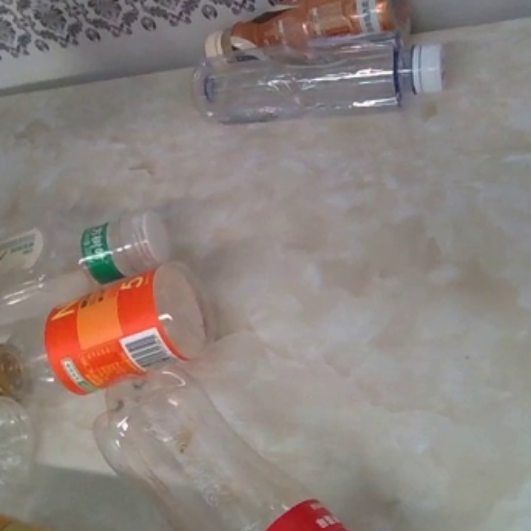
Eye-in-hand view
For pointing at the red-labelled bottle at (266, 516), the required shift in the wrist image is down.
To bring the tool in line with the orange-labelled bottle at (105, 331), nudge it left.
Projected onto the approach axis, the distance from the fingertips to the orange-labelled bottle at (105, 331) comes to 21 cm.
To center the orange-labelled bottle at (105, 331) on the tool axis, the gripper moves 8 cm left and 14 cm down.
